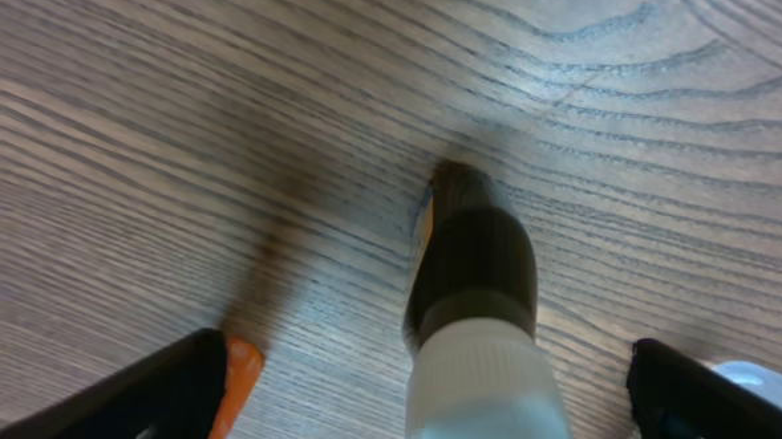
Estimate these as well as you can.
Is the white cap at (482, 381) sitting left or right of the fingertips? Right.
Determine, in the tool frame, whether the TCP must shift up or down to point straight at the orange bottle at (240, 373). Down.
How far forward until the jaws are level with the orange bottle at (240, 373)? 6.2 centimetres.
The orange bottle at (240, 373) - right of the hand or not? No.
